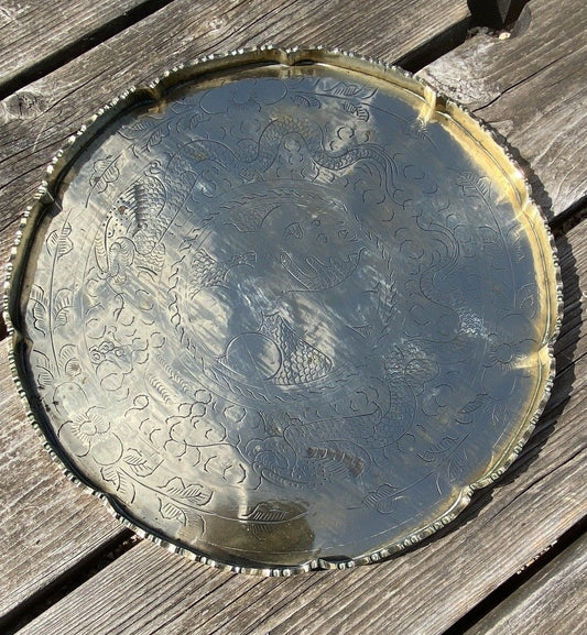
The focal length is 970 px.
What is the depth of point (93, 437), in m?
0.596
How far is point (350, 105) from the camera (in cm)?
65.4
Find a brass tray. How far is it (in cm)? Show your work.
Position in the image: (284, 311)
Edge pixels: (7, 307), (557, 311)
Size in the image = √((557 - 7)² + (311 - 307)²) = 550 px
Physical size ≈ 35.5 cm
Distance = focal length · physical size / size in the image = 970 · 35.5 / 550 = 62.6 cm
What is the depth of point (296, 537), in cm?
59.0
